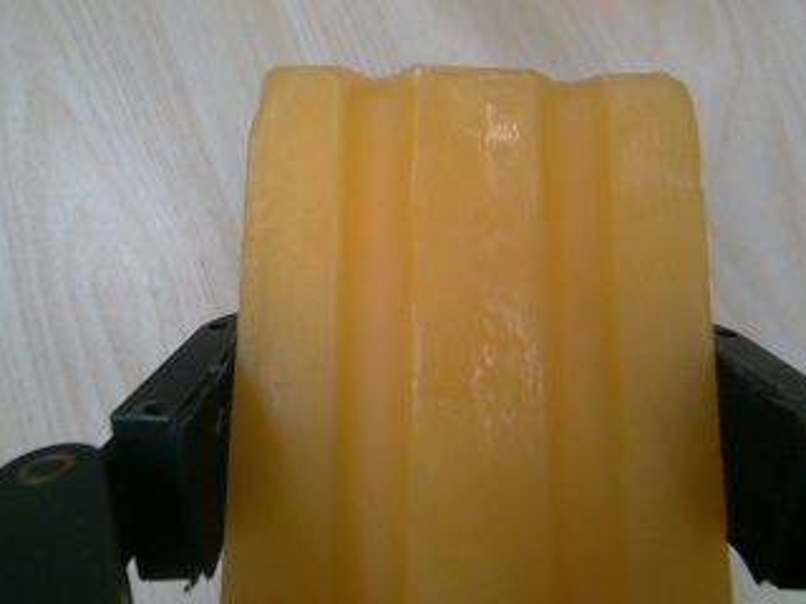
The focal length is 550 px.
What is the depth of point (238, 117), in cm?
15.0
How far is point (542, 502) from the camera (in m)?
0.07
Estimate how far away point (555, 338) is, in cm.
7.8
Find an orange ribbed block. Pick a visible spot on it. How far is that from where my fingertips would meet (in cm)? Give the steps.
Where the fingertips would meet: pixel (450, 333), depth ≈ 11.2 cm
Orange ribbed block: pixel (477, 434), depth ≈ 7.5 cm
Ahead = object depth − fingertip depth = 7.5 − 11.2 = -3.7 cm
Right of the fingertips ≈ 0.1 cm
Down from the fingertips ≈ 1.2 cm
Distance = √(ahead² + right² + down²) = √((-3.7)² + 0.1² + 1.2²) = 3.9 cm
